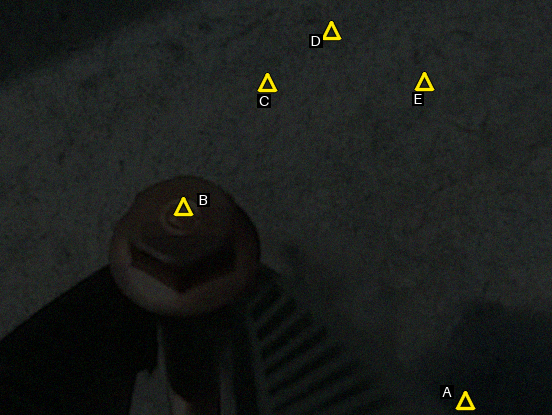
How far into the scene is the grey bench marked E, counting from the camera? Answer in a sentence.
The camera's distance to the grey bench marked E comes out to 278 mm.
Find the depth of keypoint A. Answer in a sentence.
In camera coordinates, keypoint A has a depth of 282 mm.
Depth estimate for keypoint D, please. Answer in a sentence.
The camera is separated from keypoint D by 279 mm.
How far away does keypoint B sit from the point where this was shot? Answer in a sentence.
From the lens, keypoint B is about 119 mm away.
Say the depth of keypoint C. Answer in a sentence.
Keypoint C has a depth from the camera of 281 mm.
